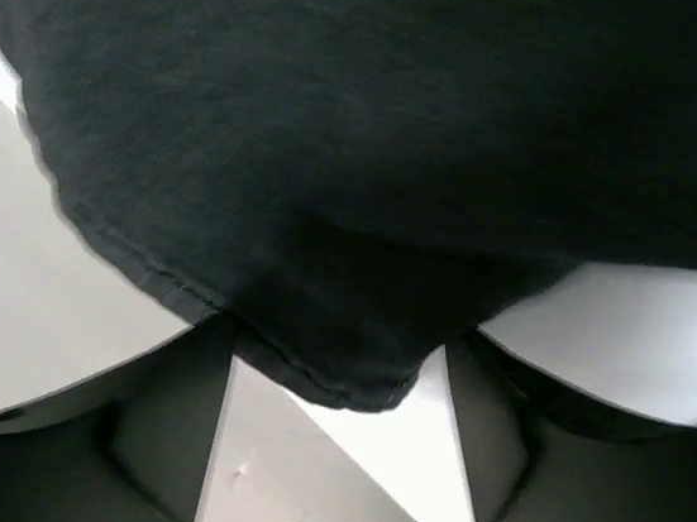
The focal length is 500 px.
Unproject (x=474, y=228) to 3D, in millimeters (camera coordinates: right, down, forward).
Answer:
(27, -7, 104)

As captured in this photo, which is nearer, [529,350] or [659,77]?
[659,77]

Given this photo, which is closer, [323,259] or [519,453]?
[519,453]

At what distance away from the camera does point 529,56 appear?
3.23 inches

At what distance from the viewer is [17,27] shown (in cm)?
12.0

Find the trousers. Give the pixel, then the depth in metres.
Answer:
[377, 152], 0.103 metres

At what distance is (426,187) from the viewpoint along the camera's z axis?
0.339 ft

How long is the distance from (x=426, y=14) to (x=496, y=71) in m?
0.015

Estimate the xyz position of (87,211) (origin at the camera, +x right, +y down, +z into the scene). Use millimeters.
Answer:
(-70, -13, 133)

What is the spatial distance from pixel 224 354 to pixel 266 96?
0.071m

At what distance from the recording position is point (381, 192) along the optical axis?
10.8 cm

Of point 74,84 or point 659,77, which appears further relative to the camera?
point 74,84

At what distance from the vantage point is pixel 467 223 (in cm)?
10.4

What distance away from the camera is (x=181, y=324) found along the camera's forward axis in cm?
25.6

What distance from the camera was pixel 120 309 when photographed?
0.796ft

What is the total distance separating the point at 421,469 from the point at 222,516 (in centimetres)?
11.8

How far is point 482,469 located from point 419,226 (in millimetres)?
52

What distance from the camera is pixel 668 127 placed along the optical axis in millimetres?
82
